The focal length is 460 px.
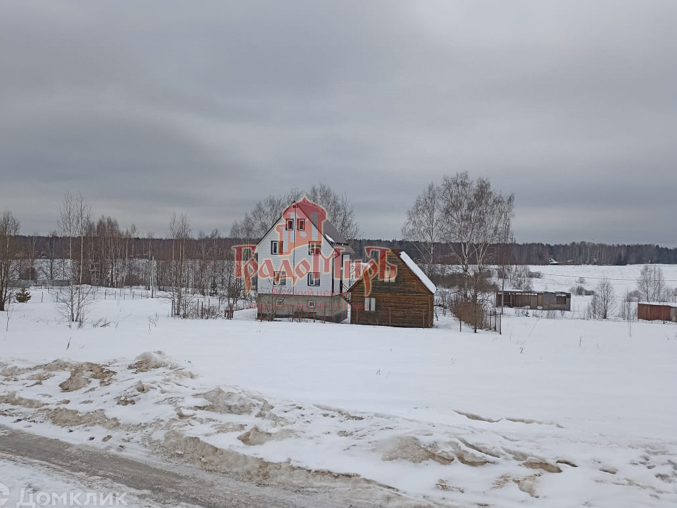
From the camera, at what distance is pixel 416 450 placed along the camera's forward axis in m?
5.32

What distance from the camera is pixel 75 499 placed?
4.32 m

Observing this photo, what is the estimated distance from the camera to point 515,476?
4824mm

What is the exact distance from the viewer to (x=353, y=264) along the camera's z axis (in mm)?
35520

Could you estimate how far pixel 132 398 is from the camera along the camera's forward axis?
7121 millimetres

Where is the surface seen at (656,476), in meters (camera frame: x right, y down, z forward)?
(3.27, 2.29, 4.80)

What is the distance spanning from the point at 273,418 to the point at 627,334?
23260 millimetres

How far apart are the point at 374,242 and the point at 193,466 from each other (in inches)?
2810

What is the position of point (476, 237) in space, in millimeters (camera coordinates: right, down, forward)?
(10042, -1219, 33403)

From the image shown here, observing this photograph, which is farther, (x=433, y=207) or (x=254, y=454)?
(x=433, y=207)

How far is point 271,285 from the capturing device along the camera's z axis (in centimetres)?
3011

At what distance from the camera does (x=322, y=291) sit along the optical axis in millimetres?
29700

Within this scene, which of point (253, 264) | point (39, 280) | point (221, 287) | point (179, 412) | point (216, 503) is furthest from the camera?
point (39, 280)

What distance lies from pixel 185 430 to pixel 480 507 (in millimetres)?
3732

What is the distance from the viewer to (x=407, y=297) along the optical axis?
2741 cm

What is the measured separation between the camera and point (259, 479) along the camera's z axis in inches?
192

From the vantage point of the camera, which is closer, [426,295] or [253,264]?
[426,295]

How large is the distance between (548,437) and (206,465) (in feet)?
13.8

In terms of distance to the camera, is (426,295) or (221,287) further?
(221,287)

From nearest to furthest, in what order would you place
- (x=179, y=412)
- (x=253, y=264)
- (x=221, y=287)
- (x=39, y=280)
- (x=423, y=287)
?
(x=179, y=412) → (x=423, y=287) → (x=253, y=264) → (x=221, y=287) → (x=39, y=280)

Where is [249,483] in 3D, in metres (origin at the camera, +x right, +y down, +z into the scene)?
(-0.94, 2.42, 4.81)

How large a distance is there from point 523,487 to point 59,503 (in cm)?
447

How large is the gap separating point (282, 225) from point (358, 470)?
2610 centimetres
